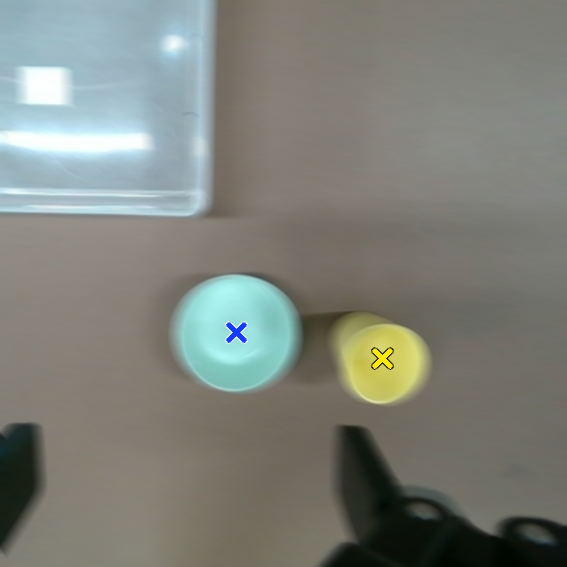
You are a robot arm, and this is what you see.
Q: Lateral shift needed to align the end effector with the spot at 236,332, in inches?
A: right: 1.1
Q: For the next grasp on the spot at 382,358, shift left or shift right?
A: right
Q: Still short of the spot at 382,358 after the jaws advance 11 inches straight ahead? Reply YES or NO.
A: YES
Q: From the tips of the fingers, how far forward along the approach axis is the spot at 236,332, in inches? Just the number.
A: 15.1
